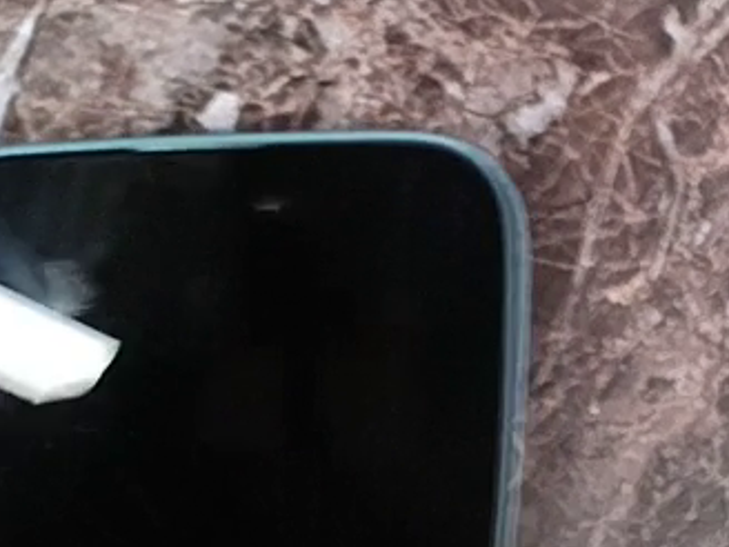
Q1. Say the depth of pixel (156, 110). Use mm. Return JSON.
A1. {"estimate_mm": 102}

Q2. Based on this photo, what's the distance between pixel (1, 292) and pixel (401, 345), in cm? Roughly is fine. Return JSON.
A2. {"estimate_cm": 5}

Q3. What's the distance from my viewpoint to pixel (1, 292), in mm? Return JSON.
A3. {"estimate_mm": 91}

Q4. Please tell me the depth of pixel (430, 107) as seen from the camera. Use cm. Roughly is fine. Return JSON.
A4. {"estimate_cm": 11}

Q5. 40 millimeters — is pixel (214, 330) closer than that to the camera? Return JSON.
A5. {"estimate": false}

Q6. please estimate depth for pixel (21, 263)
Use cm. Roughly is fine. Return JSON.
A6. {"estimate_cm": 9}

